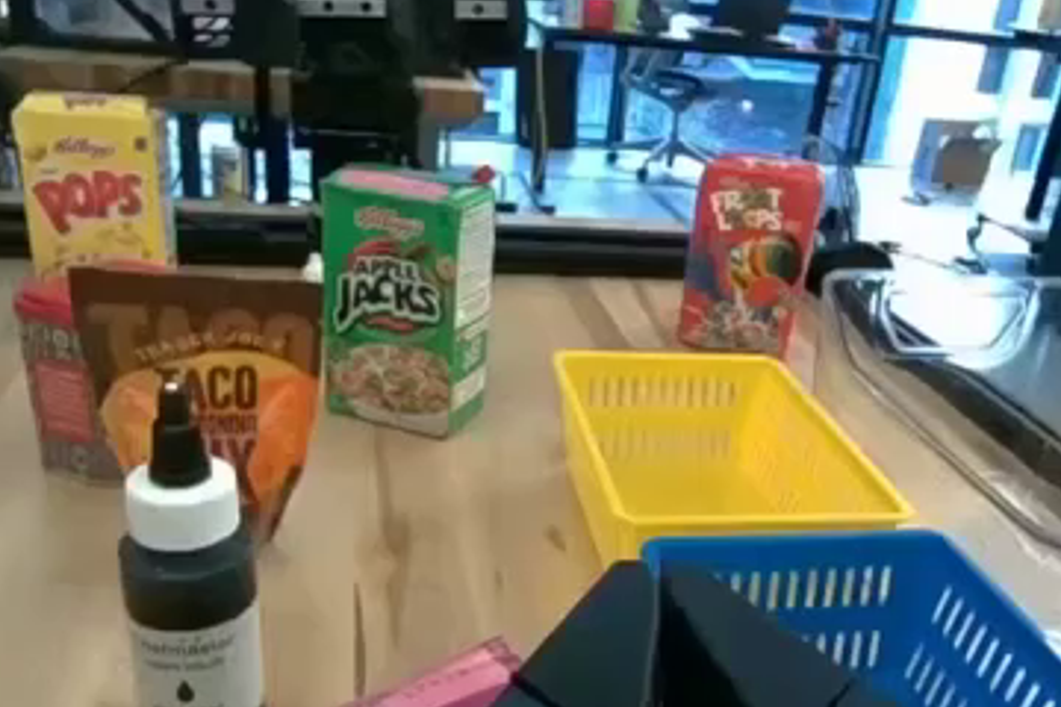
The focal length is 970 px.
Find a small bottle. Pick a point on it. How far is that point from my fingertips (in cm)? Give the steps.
Where the fingertips would meet: at (676, 613), depth ≈ 10.9 cm
Small bottle: at (187, 552), depth ≈ 24.1 cm
Forward = object depth − fingertip depth = 24.1 − 10.9 = 13.2 cm
Right of the fingertips ≈ -11.0 cm
Down from the fingertips ≈ 0.7 cm
Straight-line distance = √(forward² + right² + down²) = √(13.2² + (-11.0)² + 0.7²) = 17.2 cm
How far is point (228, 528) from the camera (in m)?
0.25
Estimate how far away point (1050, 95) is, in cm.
370.6
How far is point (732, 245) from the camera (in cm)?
59.5
